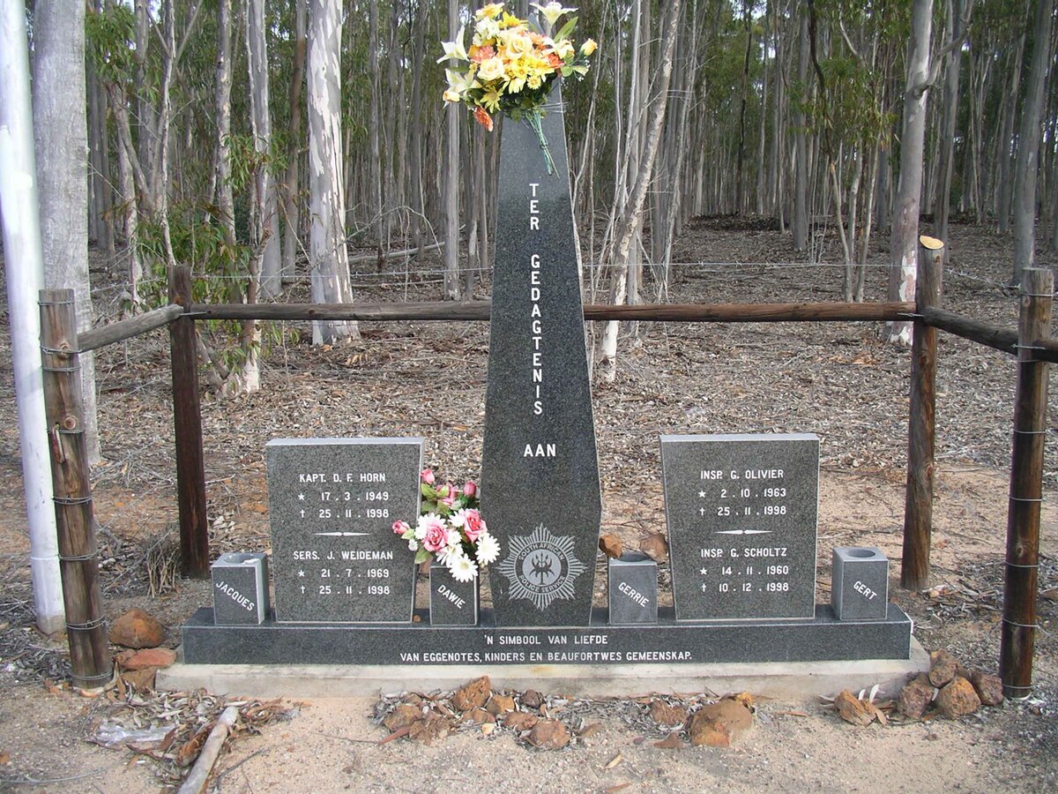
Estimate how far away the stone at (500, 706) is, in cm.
352.9
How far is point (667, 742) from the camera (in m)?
3.309
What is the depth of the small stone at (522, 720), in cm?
337.4
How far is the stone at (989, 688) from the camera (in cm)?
352.7
